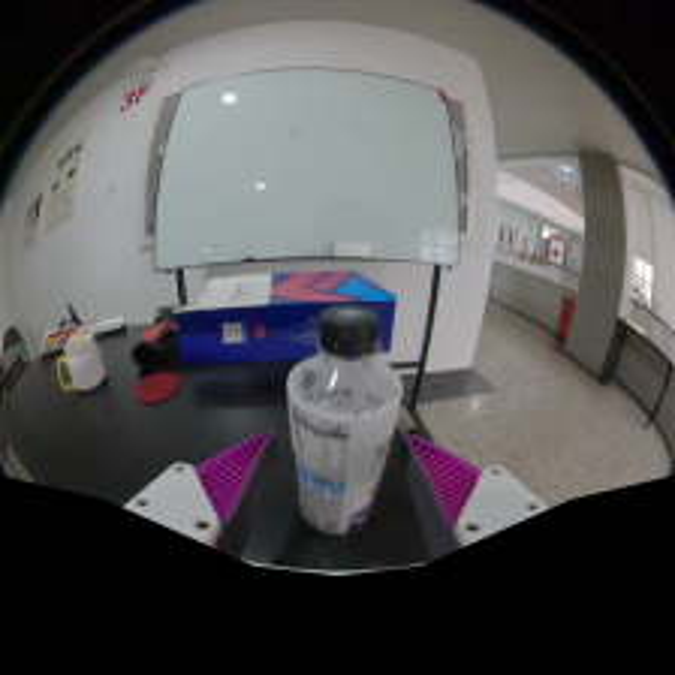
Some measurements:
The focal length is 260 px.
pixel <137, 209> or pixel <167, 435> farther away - Pixel <137, 209>
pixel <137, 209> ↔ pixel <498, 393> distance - 2.75 metres
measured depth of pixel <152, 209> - 1.03 metres
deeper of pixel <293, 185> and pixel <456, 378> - Pixel <456, 378>
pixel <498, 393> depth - 1.73 metres
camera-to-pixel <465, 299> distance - 1.57 metres
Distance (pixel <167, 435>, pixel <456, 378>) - 2.03 metres
